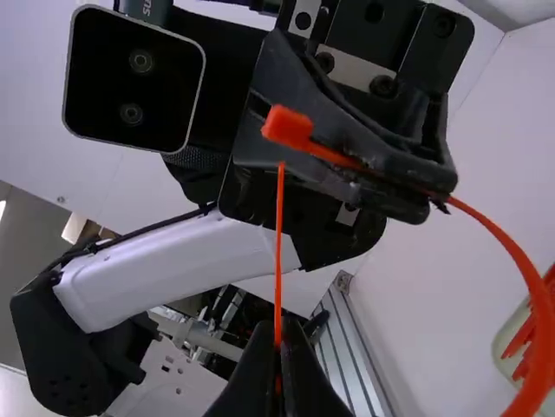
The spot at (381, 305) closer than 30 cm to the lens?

No.

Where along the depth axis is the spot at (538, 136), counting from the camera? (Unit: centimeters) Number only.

49.0

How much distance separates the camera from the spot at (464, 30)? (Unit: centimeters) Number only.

11.4

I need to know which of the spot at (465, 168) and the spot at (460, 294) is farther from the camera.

spot at (465, 168)

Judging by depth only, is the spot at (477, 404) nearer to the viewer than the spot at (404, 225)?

Yes.

